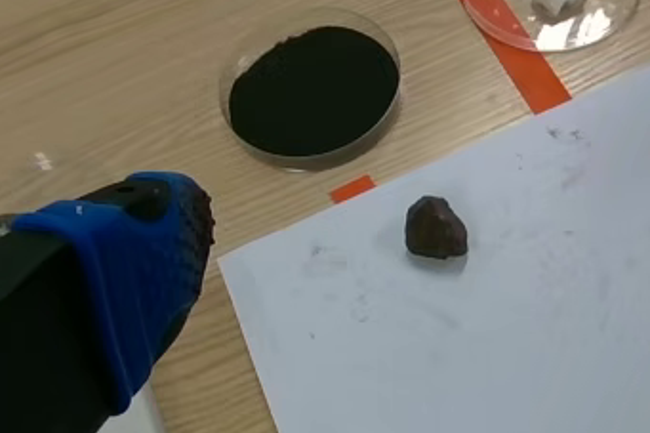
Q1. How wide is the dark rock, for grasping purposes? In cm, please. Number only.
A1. 2.6

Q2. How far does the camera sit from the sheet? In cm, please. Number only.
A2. 29.0

